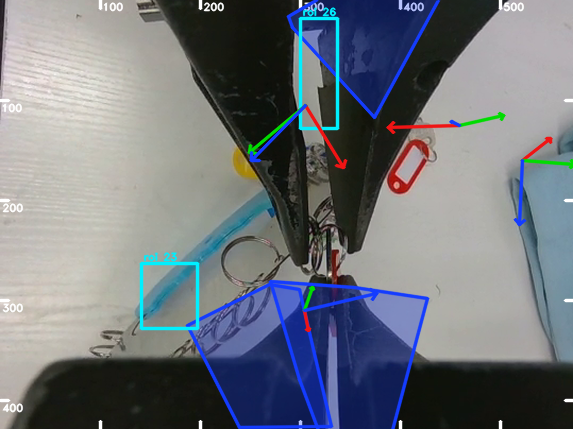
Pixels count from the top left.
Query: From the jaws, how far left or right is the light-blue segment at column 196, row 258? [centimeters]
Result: Left: 9.0 centimetres.
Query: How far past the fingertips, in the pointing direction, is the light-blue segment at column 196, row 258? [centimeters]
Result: 7.5 centimetres.
